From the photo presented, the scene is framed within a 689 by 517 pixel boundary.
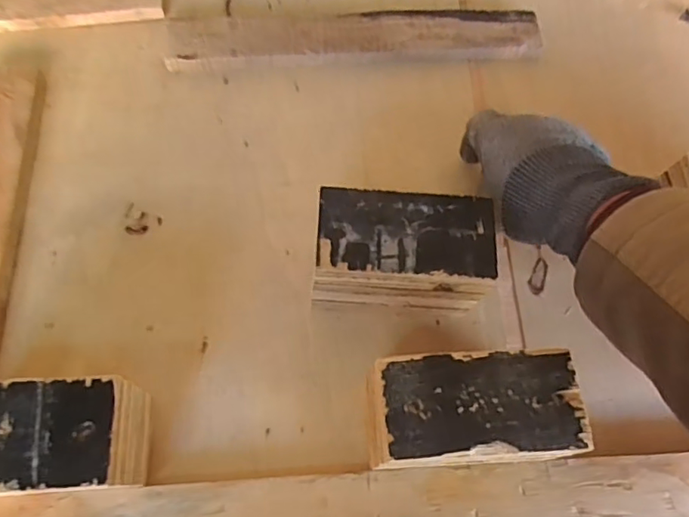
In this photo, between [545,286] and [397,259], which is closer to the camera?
[397,259]

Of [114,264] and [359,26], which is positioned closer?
[114,264]

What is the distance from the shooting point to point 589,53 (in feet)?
1.779

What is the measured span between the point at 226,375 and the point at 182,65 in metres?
0.284

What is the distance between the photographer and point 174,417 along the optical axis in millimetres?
387

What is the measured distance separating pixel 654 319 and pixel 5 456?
1.146 ft

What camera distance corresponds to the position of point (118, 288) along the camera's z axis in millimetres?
424

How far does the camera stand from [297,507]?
0.357 metres

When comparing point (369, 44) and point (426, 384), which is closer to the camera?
point (426, 384)

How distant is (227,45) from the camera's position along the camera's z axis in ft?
1.638

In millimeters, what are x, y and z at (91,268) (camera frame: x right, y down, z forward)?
(-199, 8, 430)

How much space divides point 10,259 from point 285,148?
0.236 m

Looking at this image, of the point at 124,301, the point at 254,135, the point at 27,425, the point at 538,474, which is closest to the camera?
the point at 27,425

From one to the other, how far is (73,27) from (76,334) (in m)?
0.294

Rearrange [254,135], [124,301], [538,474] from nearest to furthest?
[538,474] → [124,301] → [254,135]

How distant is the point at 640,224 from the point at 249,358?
0.878 feet

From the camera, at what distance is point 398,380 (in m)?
0.325

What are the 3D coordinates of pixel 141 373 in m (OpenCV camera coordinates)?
(-0.146, 0.083, 0.396)

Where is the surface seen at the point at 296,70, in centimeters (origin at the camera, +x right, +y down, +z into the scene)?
(-4.4, -17.1, 50.3)

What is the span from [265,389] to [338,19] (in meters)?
0.344

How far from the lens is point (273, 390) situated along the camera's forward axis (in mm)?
400

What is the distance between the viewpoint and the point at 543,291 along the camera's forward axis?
44.8 centimetres

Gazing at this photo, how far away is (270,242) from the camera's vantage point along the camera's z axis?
1.466 feet
